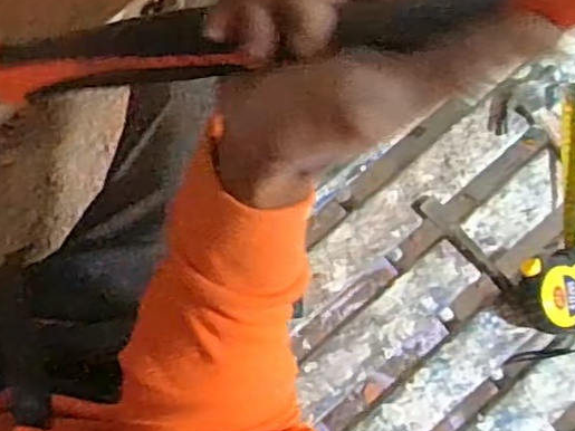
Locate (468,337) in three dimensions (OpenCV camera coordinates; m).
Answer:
(0.222, 0.150, 0.895)

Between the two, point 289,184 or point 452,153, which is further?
point 452,153

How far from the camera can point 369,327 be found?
889 mm

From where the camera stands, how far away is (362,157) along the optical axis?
90.0 centimetres

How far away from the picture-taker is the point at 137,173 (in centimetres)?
57.4

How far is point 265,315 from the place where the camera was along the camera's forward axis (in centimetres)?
35.7

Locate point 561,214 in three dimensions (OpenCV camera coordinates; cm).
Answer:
(34.2, -0.1, 91.1)

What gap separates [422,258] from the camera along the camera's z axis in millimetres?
896

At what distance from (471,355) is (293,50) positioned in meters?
0.702

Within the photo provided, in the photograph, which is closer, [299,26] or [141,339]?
[299,26]

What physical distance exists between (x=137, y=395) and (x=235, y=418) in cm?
5.7

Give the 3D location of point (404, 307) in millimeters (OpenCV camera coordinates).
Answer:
(143, 112, 888)

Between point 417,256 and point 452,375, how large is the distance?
5.92 inches

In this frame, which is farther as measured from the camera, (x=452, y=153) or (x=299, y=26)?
(x=452, y=153)

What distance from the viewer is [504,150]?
0.913m

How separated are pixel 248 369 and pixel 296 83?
174 millimetres

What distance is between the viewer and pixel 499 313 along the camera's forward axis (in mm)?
886

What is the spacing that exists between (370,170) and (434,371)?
25.7 cm

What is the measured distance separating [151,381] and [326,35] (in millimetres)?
227

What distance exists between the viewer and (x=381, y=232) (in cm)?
89.6

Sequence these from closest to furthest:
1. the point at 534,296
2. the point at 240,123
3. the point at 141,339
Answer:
the point at 240,123
the point at 141,339
the point at 534,296

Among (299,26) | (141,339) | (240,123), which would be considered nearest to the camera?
(299,26)

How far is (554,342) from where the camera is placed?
88.4 cm
